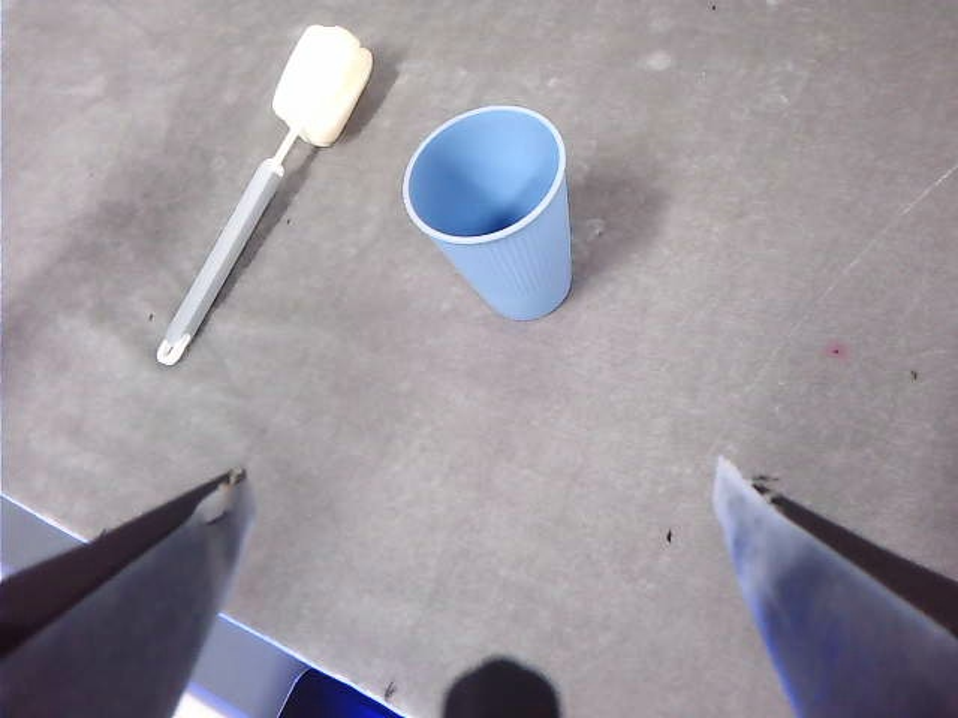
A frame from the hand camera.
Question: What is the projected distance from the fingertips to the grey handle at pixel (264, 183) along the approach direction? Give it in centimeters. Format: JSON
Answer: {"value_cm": 39.0}

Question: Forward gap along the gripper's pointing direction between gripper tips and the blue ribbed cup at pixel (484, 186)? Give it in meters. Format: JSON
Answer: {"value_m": 0.268}

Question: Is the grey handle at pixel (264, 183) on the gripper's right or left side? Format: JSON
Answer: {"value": "left"}

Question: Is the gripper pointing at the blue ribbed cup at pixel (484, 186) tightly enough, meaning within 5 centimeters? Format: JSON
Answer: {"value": true}

